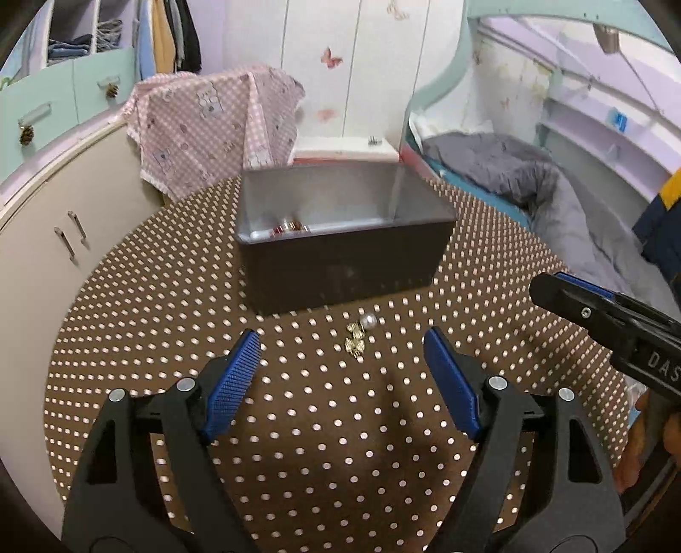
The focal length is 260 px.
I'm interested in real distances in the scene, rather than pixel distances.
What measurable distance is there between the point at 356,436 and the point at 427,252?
12.4 cm

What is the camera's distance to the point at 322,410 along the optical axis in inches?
5.04

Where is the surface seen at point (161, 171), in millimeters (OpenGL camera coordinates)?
(-660, 336, -757)

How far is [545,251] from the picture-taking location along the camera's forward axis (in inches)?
10.30

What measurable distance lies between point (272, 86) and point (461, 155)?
0.902 meters

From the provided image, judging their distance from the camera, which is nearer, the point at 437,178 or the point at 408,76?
the point at 437,178

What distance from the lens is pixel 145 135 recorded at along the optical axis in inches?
24.87

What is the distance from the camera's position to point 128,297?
16.2 cm

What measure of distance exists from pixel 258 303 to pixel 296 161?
3.969 feet

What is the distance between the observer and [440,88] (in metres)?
1.241

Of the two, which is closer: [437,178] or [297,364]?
[297,364]

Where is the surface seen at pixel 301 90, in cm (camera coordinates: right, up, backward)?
(-20.8, 88.4, -113.0)

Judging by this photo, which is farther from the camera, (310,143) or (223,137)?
(310,143)

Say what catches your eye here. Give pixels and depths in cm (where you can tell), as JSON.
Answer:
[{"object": "round brown polka-dot table", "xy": [128, 332], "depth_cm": 14.1}, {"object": "dark metal box", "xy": [341, 238], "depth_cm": 14.1}, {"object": "pearl", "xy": [360, 334], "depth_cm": 16.4}, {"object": "cream cabinet", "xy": [51, 221]}, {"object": "pink checked cloth", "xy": [213, 123], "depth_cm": 68.9}]

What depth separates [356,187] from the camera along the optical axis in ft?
0.737

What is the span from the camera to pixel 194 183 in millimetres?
810

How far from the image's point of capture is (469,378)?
0.074 metres

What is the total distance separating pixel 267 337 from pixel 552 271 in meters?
0.303
